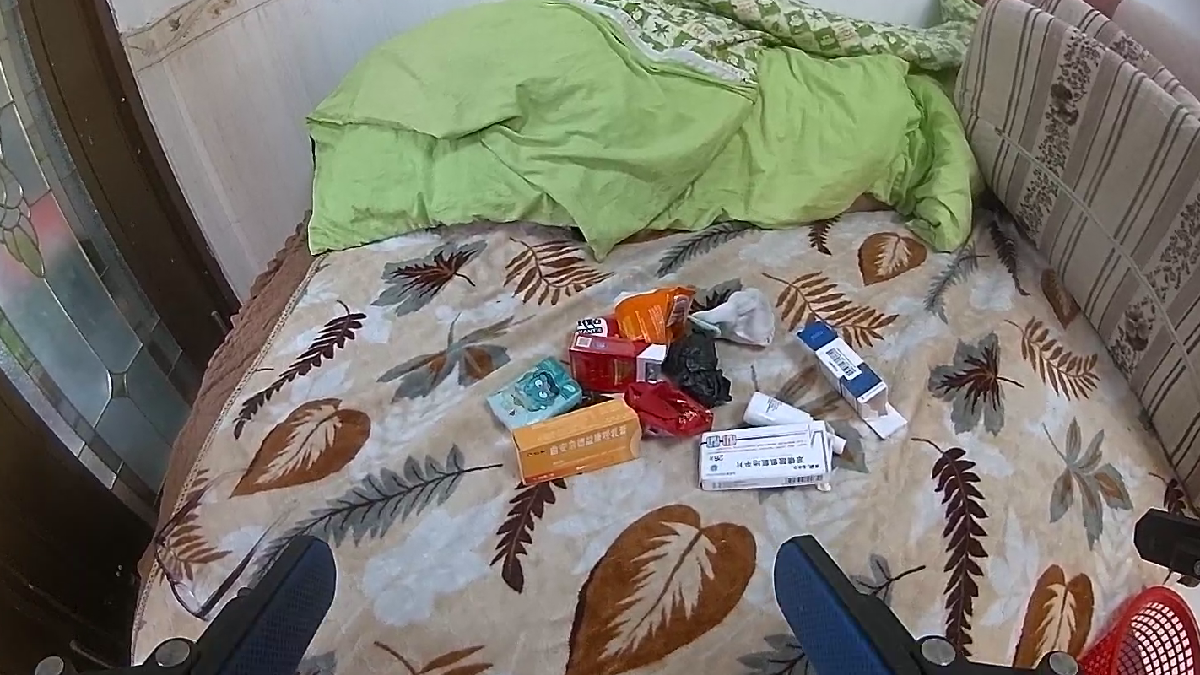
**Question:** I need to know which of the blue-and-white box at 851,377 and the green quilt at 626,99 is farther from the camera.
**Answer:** The green quilt.

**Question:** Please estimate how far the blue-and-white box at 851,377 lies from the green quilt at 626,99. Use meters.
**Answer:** 0.452 metres.

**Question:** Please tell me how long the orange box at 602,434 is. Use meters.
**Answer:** 0.105 metres.

